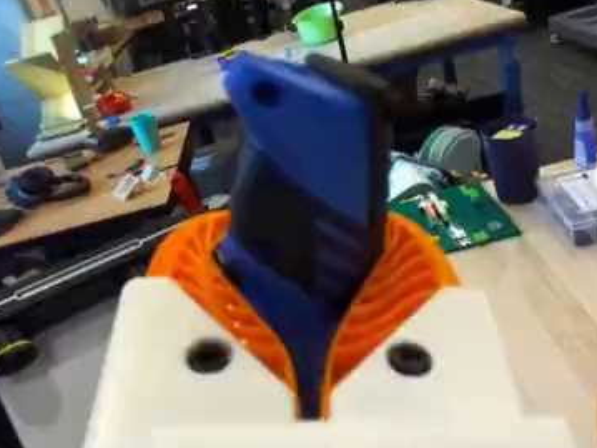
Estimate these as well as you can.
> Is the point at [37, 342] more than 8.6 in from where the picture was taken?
yep
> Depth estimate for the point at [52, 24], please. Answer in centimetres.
231.1 cm
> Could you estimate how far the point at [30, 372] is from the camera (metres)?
0.273 m
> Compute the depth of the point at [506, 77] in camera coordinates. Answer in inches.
87.4 in
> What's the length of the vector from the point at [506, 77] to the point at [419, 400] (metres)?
2.310 m
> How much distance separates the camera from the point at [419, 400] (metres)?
0.106 m
